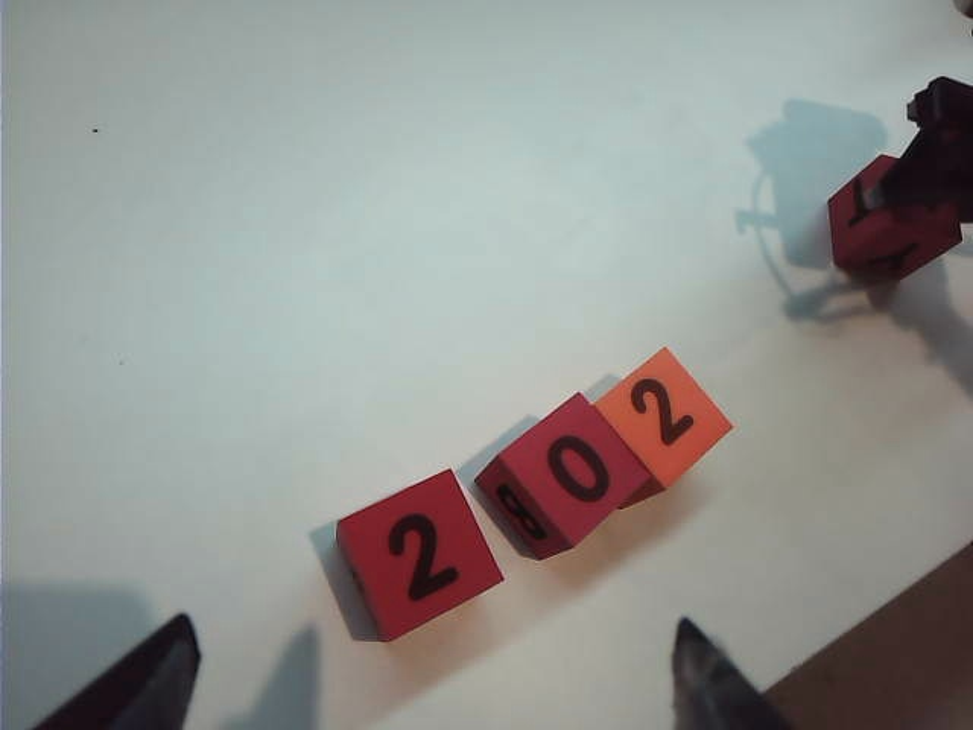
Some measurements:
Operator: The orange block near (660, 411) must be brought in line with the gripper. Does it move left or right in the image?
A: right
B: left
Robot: B: left
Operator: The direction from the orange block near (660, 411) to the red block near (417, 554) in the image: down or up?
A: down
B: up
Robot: A: down
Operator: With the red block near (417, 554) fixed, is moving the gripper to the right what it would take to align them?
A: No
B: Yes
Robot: A: No
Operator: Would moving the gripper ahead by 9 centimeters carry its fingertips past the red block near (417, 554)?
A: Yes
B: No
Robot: B: No
